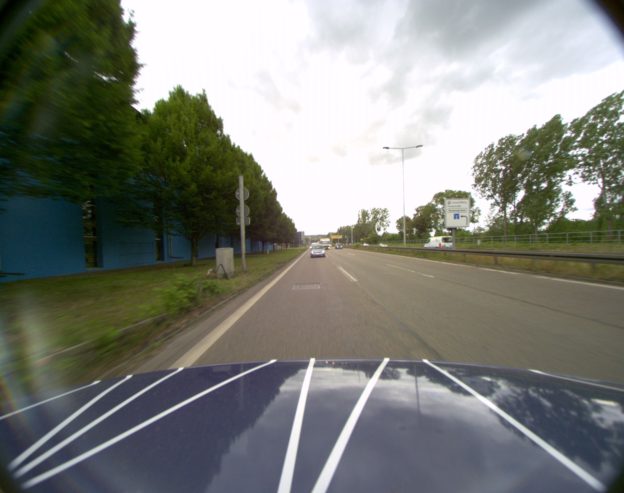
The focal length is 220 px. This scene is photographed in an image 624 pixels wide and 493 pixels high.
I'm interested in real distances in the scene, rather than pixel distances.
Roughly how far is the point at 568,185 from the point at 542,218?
7.45 meters

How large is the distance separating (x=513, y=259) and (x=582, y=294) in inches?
168

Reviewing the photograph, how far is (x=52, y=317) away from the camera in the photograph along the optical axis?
541cm

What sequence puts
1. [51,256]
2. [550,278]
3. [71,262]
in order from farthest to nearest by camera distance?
[71,262], [51,256], [550,278]

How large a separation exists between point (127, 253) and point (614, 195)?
46826mm

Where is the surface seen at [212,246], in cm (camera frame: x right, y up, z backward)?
(-1505, 31, -3282)

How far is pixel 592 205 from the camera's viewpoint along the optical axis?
24024mm

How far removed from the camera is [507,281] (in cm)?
855

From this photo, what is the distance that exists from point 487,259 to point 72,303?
59.4 feet

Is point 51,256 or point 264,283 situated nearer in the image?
point 264,283

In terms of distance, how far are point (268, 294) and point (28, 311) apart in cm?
638

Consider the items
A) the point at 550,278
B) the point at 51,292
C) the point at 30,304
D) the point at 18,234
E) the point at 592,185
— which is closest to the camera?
the point at 30,304

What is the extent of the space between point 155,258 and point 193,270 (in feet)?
29.5

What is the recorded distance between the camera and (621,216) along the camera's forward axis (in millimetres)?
22795

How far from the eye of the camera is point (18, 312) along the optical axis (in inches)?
234

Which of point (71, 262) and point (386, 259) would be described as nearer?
point (71, 262)

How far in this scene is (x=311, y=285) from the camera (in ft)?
31.1

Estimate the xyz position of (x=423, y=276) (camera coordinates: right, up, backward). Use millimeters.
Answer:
(5277, -1307, -10449)

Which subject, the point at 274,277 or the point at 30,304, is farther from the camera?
the point at 274,277

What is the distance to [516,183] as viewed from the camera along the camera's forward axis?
32163 millimetres

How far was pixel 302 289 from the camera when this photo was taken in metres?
8.56

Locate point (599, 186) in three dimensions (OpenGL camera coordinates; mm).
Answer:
(31319, 6838, -23988)

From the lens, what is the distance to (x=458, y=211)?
49.5ft
